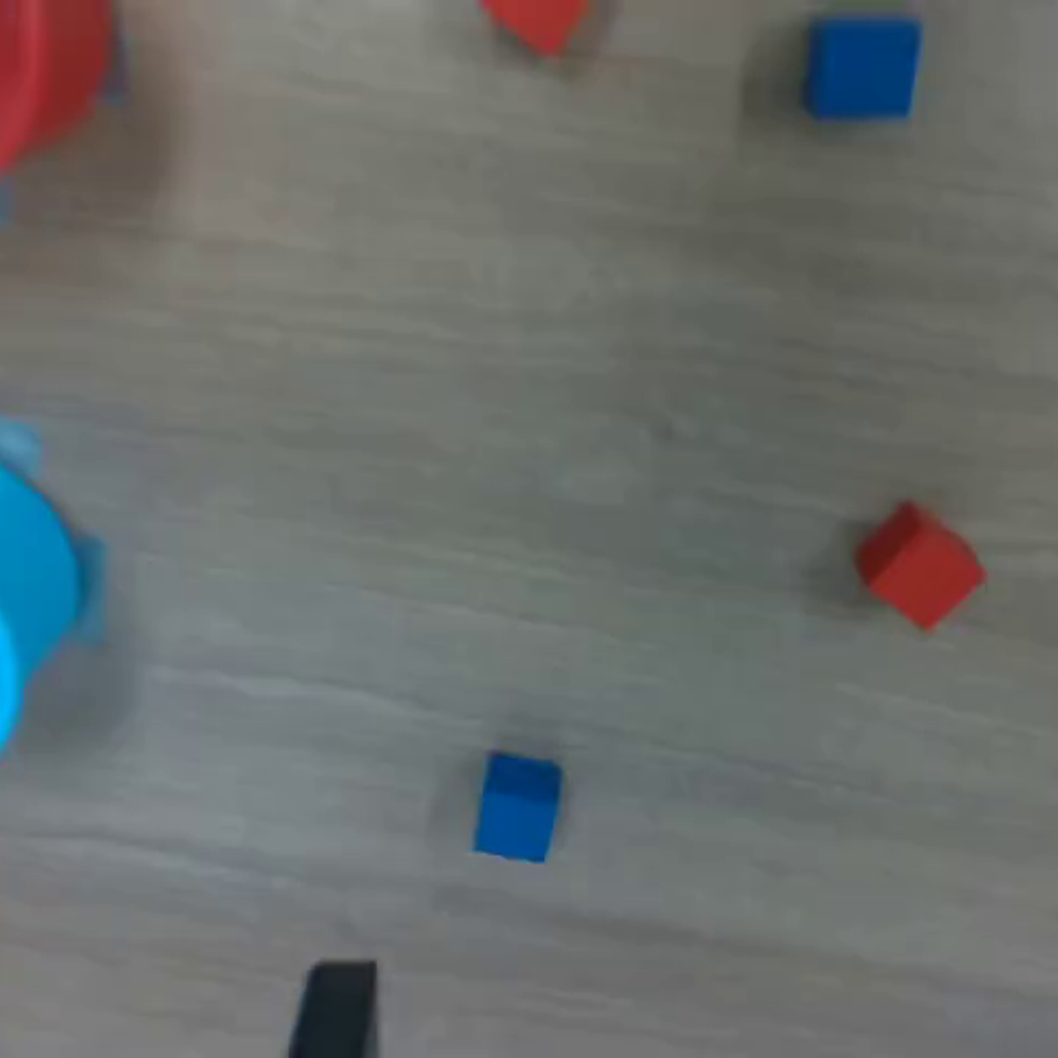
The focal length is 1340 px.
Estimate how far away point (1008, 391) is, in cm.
41.5
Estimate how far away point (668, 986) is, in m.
0.509
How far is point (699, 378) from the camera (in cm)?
42.2
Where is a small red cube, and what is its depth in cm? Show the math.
Position in the image: (920, 567)
Endpoints: (879, 526), (957, 604)
Apparent size = √((957 − 879)² + (604 − 526)²) = 110 px
True size ≈ 3.4 cm
Distance from the camera = focal length × true size / apparent size = 1340 × 3.4 / 110 = 41.4 cm
